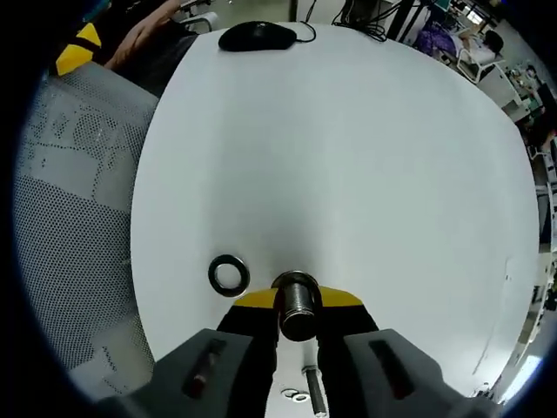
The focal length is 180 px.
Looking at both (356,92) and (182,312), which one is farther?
(356,92)

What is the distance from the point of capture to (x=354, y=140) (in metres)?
0.161

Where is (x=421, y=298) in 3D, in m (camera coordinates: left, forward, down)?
(-0.137, 0.137, 0.094)

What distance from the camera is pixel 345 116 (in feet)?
0.541

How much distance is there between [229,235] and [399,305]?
0.563 ft

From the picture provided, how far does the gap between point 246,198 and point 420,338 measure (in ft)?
0.800

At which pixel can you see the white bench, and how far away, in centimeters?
(348, 157), 15.7 centimeters

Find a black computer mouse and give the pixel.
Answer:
[257, 36]

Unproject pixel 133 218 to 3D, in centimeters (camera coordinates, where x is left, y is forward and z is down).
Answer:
(16.6, 14.2, 1.1)

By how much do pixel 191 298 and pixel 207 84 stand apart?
0.234 meters

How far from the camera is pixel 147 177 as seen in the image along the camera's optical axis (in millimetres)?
150

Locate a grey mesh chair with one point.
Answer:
(74, 218)

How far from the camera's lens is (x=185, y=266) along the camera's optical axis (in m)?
0.137

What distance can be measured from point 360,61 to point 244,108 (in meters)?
0.182

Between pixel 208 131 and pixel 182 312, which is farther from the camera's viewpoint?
pixel 208 131

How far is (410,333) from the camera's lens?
5.15 inches

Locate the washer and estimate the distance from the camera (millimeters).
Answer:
(229, 274), 138 millimeters

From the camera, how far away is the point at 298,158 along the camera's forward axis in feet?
0.511

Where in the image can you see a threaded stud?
(298, 300)

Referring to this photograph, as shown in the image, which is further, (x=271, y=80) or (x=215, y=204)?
(x=271, y=80)

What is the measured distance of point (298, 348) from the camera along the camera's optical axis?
0.128 meters

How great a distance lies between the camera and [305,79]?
0.173 meters
